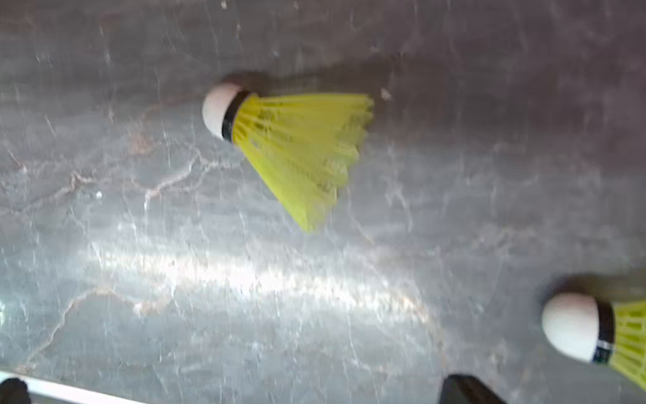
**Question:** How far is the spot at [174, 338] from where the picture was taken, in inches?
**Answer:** Around 10.0 in.

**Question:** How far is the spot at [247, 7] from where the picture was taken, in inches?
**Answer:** Around 8.6 in.

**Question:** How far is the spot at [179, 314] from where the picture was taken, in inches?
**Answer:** Around 9.9 in.

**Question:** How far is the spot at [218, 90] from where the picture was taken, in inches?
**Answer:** Around 8.2 in.

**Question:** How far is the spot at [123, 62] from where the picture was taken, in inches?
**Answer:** Around 8.7 in.

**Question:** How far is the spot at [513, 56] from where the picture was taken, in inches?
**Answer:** Around 8.9 in.

